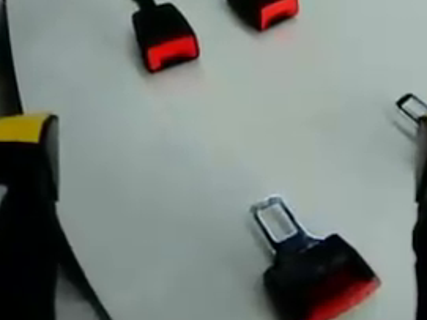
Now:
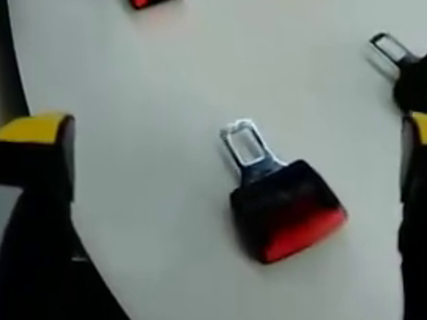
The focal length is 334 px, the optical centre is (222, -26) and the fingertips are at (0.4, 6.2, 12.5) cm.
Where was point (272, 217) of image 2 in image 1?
[308, 291]
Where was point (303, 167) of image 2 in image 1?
[336, 241]
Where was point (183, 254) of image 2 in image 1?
out of view
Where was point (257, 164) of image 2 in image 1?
[290, 240]
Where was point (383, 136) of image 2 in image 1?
[410, 198]
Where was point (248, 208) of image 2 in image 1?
[283, 284]
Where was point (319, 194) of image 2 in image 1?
[352, 265]
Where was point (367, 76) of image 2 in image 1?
[393, 139]
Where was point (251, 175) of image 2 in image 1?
[285, 252]
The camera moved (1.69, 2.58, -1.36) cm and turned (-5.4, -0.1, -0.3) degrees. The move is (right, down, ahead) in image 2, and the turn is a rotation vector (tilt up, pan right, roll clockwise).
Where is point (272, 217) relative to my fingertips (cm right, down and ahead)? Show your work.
Match in image 1: (308, 291)
Lens distortion: too large to triangulate
Depth by eye ≈ 12.8 cm
Right of the camera ≈ 2.4 cm
Down from the camera ≈ 11.7 cm
From the fingertips = (right, down, depth) - fingertips = (2.4, 11.7, 12.8) - (0.4, 6.2, 12.5) = (2.0, 5.5, 0.3) cm
If I closed now, would that point be between the fingertips? no
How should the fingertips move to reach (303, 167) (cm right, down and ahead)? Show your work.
Match in image 1: (336, 241)
Lens distortion: too large to triangulate
Depth by eye ≈ 15.2 cm
Right of the camera ≈ 4.3 cm
Down from the camera ≈ 10.3 cm
From the fingertips = (right, down, depth) - fingertips = (4.3, 10.3, 15.2) - (0.4, 6.2, 12.5) = (3.9, 4.1, 2.7) cm
If I closed now, would that point be between the fingertips? no
